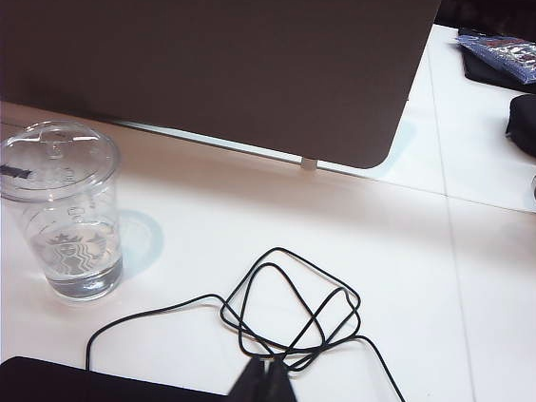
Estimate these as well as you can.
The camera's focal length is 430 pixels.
the siren logo z-depth: 36 cm
the siren logo horizontal side vs hand: Left
